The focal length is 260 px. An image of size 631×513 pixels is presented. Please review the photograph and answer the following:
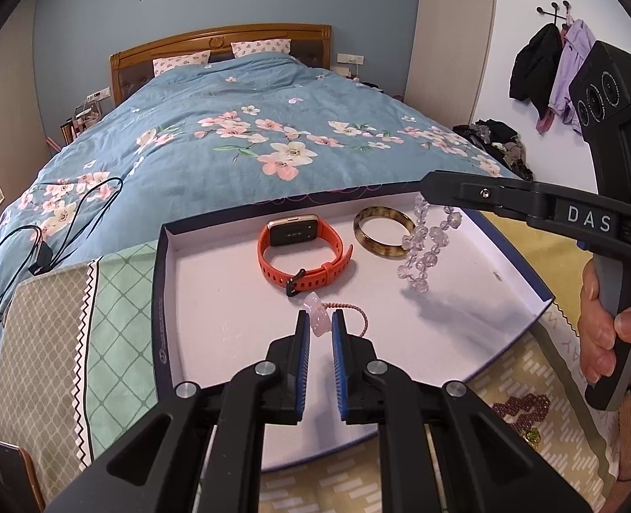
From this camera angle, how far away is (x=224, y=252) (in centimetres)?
20.8

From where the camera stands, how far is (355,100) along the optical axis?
97.1cm

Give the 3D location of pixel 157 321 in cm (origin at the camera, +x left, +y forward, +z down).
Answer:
(9.5, 13.2, 4.0)

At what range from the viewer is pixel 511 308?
0.183 m

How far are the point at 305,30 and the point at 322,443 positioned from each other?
2.287 m

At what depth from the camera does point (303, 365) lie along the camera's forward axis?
8.4cm

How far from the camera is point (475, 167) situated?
0.590 m

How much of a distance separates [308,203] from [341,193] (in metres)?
0.033

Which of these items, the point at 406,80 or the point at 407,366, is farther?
the point at 406,80

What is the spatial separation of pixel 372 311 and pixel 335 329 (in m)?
0.080

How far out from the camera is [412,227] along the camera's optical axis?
23.4 centimetres

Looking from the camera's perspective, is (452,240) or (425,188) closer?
(425,188)

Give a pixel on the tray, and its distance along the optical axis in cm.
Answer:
(216, 300), 17.6 cm

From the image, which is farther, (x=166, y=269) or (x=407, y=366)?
(x=166, y=269)

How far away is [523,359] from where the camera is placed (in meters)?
0.148

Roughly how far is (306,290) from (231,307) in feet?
0.181

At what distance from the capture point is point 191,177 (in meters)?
0.378

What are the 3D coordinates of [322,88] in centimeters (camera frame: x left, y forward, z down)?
(-3.1, 109.6, -83.7)
